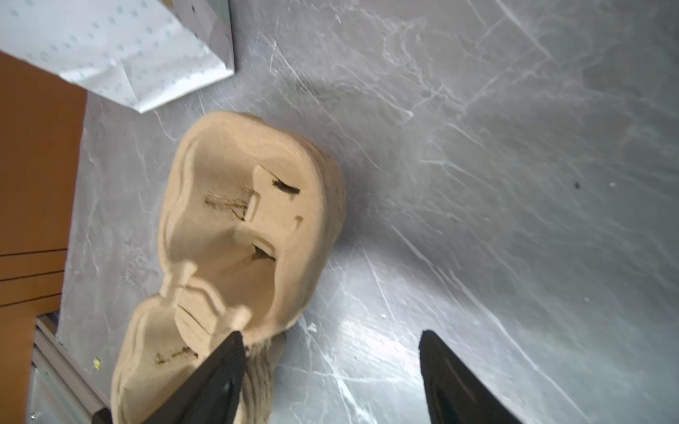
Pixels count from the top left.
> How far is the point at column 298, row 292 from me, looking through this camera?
approx. 109 millimetres
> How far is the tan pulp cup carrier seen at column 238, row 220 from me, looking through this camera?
approx. 171 millimetres
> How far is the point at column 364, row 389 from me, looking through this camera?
approx. 163 millimetres
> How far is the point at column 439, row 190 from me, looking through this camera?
approx. 145 millimetres
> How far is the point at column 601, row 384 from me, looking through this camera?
approx. 119 millimetres
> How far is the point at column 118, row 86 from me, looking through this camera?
approx. 194 millimetres
